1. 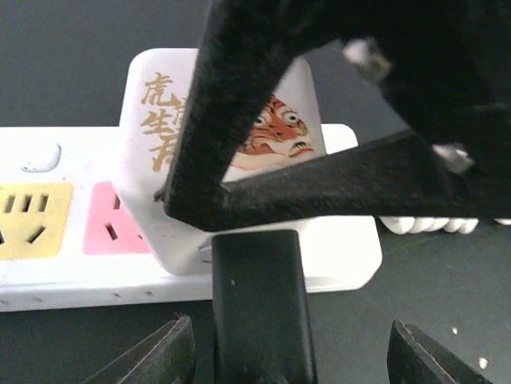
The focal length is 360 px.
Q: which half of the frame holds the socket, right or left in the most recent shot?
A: left
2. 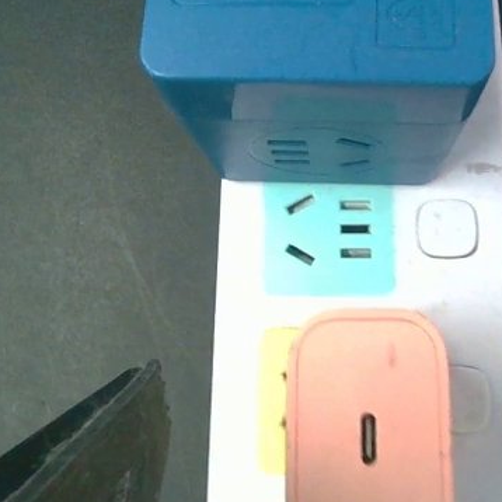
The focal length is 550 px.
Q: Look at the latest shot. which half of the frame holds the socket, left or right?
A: right
